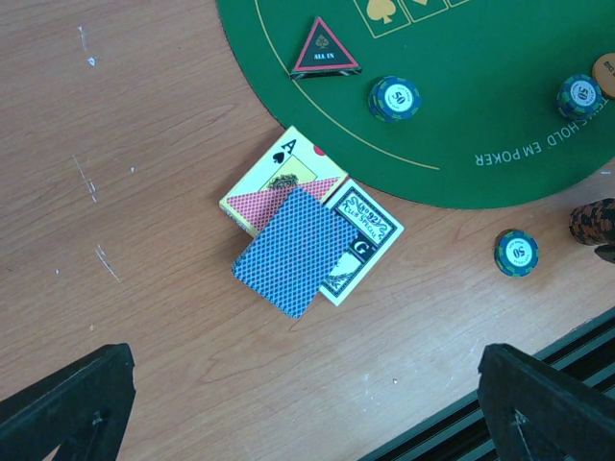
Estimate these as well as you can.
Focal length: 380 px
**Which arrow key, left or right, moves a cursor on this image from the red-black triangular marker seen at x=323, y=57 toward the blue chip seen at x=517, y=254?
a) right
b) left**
a) right

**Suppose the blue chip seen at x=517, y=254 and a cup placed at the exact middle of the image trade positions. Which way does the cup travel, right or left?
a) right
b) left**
a) right

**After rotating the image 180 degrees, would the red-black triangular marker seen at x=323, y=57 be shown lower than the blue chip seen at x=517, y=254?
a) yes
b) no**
a) yes

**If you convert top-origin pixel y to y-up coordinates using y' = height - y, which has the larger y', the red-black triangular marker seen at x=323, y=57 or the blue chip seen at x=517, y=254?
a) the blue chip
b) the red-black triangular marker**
b) the red-black triangular marker

